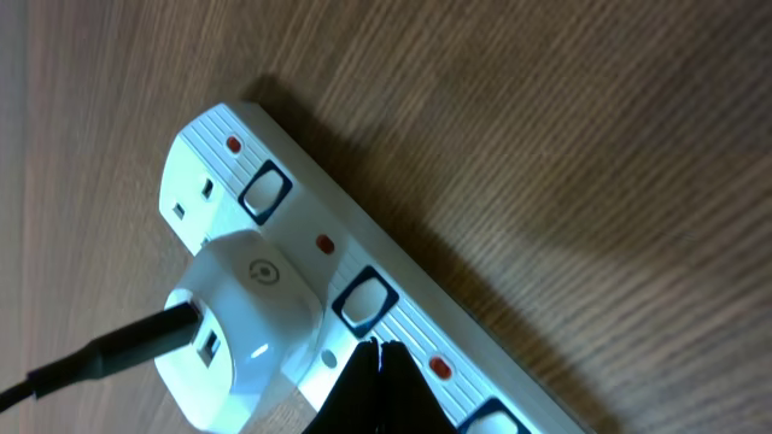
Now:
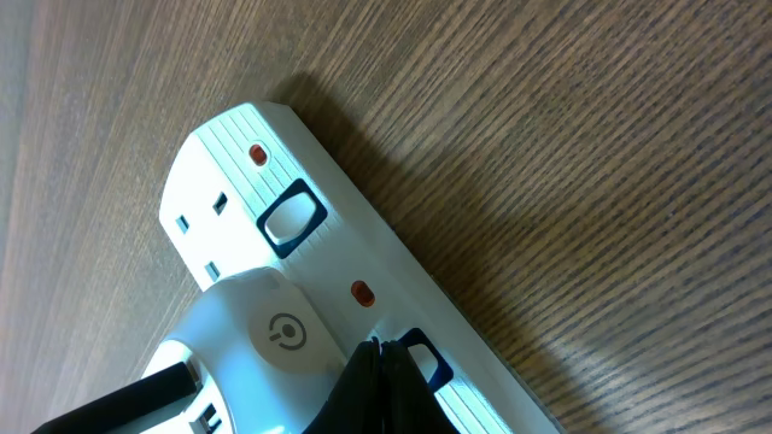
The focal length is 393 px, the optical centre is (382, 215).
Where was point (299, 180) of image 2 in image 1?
[268, 161]
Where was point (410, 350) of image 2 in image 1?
[366, 283]
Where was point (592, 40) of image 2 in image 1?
[474, 25]
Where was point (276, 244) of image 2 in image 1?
[255, 214]
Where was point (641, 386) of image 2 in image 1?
[542, 289]
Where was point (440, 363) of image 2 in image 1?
[389, 290]
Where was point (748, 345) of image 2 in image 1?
[605, 242]
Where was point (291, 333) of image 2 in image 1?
[267, 272]
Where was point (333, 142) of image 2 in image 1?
[296, 130]
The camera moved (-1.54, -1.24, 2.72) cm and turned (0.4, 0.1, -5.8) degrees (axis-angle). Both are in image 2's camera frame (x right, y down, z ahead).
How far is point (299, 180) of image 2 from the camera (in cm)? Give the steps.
Same point in image 1: (268, 161)
Lens distortion: small
Corrected for the turn = (268, 161) rotated by (-0.4, -0.1, 5.8) degrees = (273, 152)
Parallax in y = 152 - 180 = -28 px
Pixels from centre = 152 - 215 = -63 px
Depth = (focal length · move down - pixels from centre · move ahead) / parallax = (393 · (-1.24) - (-63) · 2.72) / (-28) = (-487.32 - (-171.36)) / (-28) = -315.96 / (-28) = 11.3 cm
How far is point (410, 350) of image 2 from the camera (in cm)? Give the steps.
Same point in image 1: (366, 283)
Lens distortion: small
Corrected for the turn = (366, 283) rotated by (-0.4, -0.1, 5.8) degrees = (358, 284)
Parallax in y = 284 - 350 = -66 px
Pixels from centre = 284 - 215 = 69 px
Depth = (focal length · move down - pixels from centre · move ahead) / parallax = (393 · (-1.24) - 69 · 2.72) / (-66) = (-487.32 - 187.68) / (-66) = -675 / (-66) = 10.2 cm
